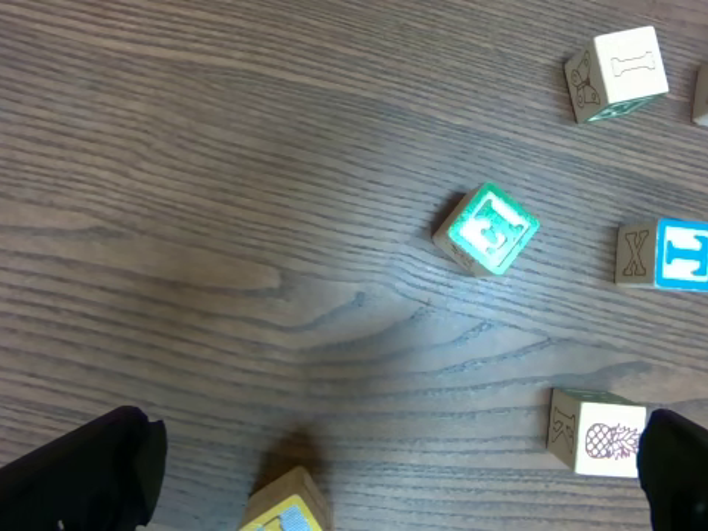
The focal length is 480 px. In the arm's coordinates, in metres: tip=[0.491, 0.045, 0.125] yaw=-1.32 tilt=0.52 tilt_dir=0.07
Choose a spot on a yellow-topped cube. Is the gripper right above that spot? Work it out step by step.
Yellow-topped cube: at (286, 506)
Where the gripper would land: (352, 356)
Gap right in the picture ≈ -0.027 m
Gap up in the picture ≈ -0.055 m
Picture right, in the arm's axes = (cos(yaw), sin(yaw)) = (cos(-1.32), sin(-1.32)) = (0.248, -0.969)
Picture up, in the arm's axes = (-sin(yaw), cos(yaw)) = (0.969, 0.248)
Move = gap right * picture right + gap up * picture up = -0.027 * (0.248, -0.969) + (-0.055) * (0.969, 0.248) = (-0.060, 0.013) m
Goal = tip + move = (0.491, 0.045) + (-0.060, 0.013) = (0.431, 0.058) m
Distance to move = sqrt((-0.060)^2 + 0.013^2) = 0.061 m
Lined up (within 0.02 m)? 0.061 >= 0.02, so no
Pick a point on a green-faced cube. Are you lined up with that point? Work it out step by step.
Green-faced cube: at (488, 230)
Where the gripper would land: (352, 356)
Gap right in the picture ≈ 0.054 m
Gap up in the picture ≈ 0.055 m
Picture right, in the arm's axes = (cos(yaw), sin(yaw)) = (cos(-1.32), sin(-1.32)) = (0.248, -0.969)
Picture up, in the arm's axes = (-sin(yaw), cos(yaw)) = (0.969, 0.248)
Move = gap right * picture right + gap up * picture up = 0.054 * (0.248, -0.969) + 0.055 * (0.969, 0.248) = (0.067, -0.039) m
Goal = tip + move = (0.491, 0.045) + (0.067, -0.039) = (0.558, 0.006) m
Distance to move = sqrt(0.067^2 + (-0.039)^2) = 0.078 m
Lined up (within 0.02 m)? 0.078 >= 0.02, so no
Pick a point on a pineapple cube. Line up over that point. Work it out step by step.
Pineapple cube: at (602, 437)
Where the gripper would land: (352, 356)
Gap right in the picture ≈ 0.106 m
Gap up in the picture ≈ -0.031 m
Picture right, in the arm's axes = (cos(yaw), sin(yaw)) = (cos(-1.32), sin(-1.32)) = (0.248, -0.969)
Picture up, in the arm's axes = (-sin(yaw), cos(yaw)) = (0.969, 0.248)
Move = gap right * picture right + gap up * picture up = 0.106 * (0.248, -0.969) + (-0.031) * (0.969, 0.248) = (-0.004, -0.110) m
Goal = tip + move = (0.491, 0.045) + (-0.004, -0.110) = (0.487, -0.065) m
Distance to move = sqrt((-0.004)^2 + (-0.110)^2) = 0.110 m
Lined up before moving (within 0.02 m)? 0.110 >= 0.02, so no
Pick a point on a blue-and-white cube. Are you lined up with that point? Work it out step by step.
Blue-and-white cube: at (686, 254)
Where the gripper would land: (352, 356)
Gap right in the picture ≈ 0.144 m
Gap up in the picture ≈ 0.048 m
Picture right, in the arm's axes = (cos(yaw), sin(yaw)) = (cos(-1.32), sin(-1.32)) = (0.248, -0.969)
Picture up, in the arm's axes = (-sin(yaw), cos(yaw)) = (0.969, 0.248)
Move = gap right * picture right + gap up * picture up = 0.144 * (0.248, -0.969) + 0.048 * (0.969, 0.248) = (0.082, -0.128) m
Goal = tip + move = (0.491, 0.045) + (0.082, -0.128) = (0.573, -0.083) m
Distance to move = sqrt(0.082^2 + (-0.128)^2) = 0.152 m
Lined up (within 0.02 m)? 0.152 >= 0.02, so no
